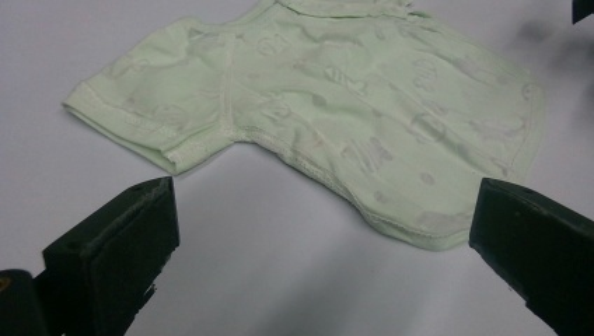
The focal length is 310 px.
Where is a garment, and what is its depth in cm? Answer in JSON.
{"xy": [345, 83], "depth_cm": 20.8}
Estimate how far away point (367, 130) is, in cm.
18.6
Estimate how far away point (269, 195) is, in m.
0.158
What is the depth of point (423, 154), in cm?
18.1
